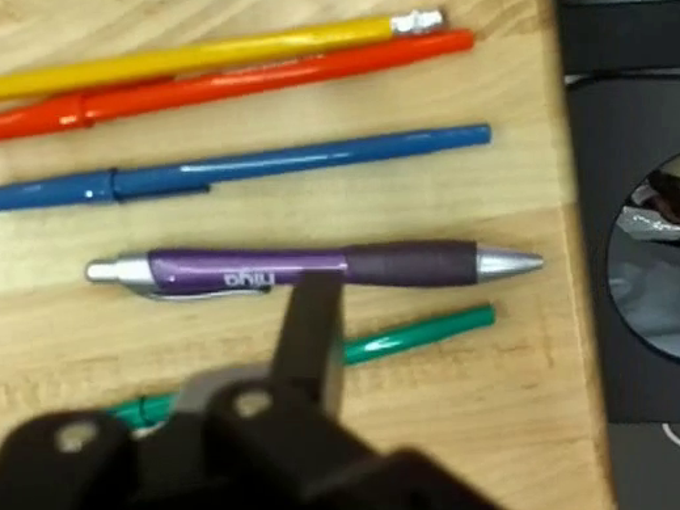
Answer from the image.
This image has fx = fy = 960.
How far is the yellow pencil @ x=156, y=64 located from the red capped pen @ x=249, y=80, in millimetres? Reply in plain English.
The estimated distance from the red capped pen @ x=249, y=80 to the yellow pencil @ x=156, y=64 is 27 mm.
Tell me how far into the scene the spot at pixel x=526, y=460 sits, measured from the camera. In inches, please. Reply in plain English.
The range from the camera to the spot at pixel x=526, y=460 is 12.3 in.
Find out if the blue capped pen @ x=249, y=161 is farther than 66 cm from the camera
nope
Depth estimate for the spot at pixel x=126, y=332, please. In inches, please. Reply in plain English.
The spot at pixel x=126, y=332 lies at roughly 12.4 in from the camera.
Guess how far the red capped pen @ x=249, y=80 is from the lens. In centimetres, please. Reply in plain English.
Relative to the camera, the red capped pen @ x=249, y=80 sits at a depth of 27.9 cm.
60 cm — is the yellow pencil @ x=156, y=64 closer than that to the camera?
yep
